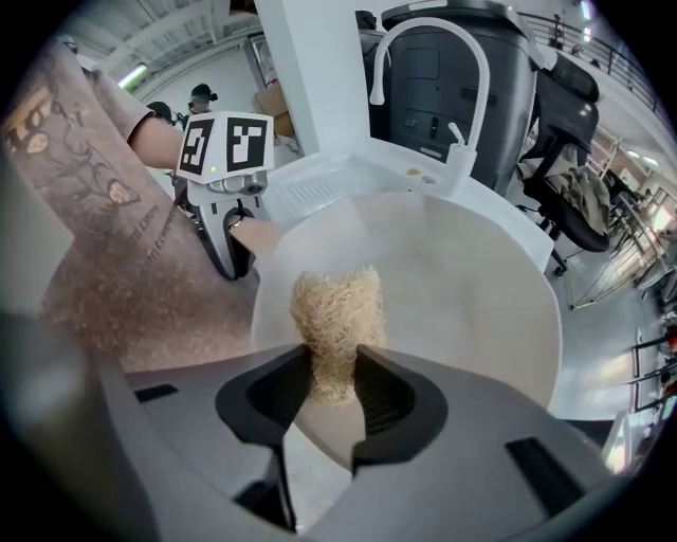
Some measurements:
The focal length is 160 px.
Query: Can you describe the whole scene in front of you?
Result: My gripper is holding a beige, fibrous scrubber over a large white round basin with a white faucet behind it. A person in a brown printed apron stands on the left, with a second gripper carrying black-and-white markers nearby. A black office chair and a large indoor workspace are visible in the background.
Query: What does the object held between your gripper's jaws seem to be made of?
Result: It seems to be made of coarse, tangled plant-like fibres.
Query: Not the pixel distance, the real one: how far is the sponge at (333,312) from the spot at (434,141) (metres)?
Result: 0.772 m
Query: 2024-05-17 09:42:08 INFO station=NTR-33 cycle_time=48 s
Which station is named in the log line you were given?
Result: Station NTR-33
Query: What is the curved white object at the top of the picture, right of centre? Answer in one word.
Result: Faucet
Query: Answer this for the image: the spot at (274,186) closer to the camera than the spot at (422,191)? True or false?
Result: false
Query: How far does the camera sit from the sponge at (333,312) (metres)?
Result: 0.094 m
